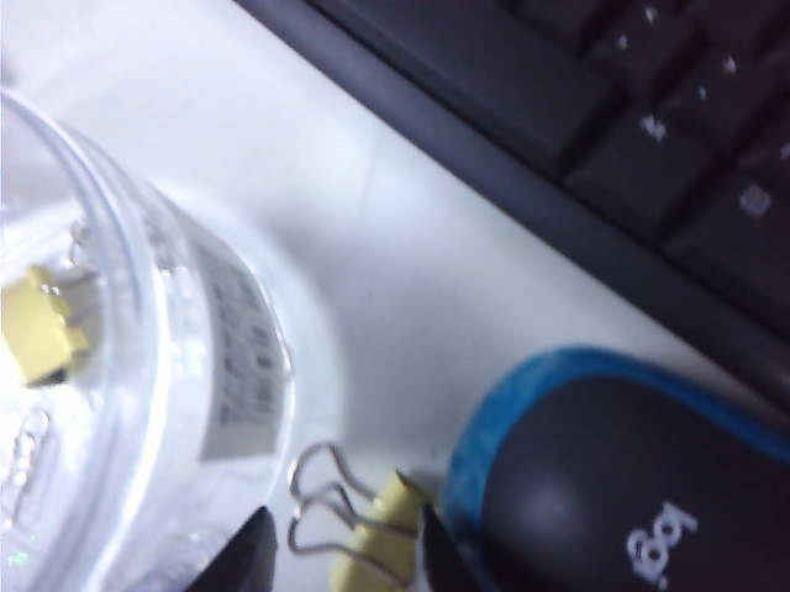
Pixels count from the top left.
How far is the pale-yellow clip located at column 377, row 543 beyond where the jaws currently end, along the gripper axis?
1.5 cm
